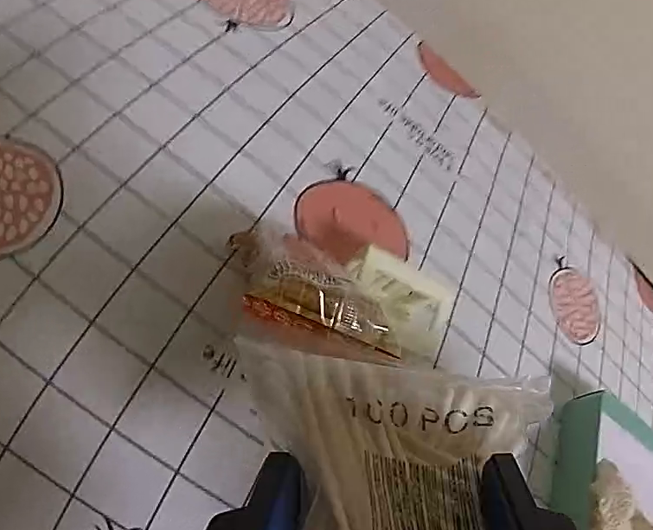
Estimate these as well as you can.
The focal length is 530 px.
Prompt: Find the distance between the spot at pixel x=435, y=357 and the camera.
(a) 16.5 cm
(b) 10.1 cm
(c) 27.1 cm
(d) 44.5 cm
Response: (c)

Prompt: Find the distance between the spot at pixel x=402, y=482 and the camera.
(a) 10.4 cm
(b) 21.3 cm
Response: (a)

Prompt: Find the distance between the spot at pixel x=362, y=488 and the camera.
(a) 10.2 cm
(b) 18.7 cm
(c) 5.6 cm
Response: (a)

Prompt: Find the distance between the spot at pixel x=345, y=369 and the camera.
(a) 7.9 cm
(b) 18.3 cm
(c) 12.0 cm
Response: (c)

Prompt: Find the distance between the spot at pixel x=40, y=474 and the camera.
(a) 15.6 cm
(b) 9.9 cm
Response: (a)

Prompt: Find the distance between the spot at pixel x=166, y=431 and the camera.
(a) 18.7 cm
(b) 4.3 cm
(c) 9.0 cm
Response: (a)

